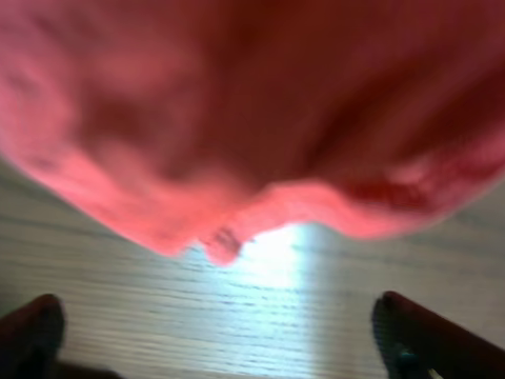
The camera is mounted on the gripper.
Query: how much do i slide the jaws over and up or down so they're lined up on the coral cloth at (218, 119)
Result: right: 0.000 meters, up: 0.037 meters
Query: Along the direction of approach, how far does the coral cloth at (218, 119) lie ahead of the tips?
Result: ~0.068 meters
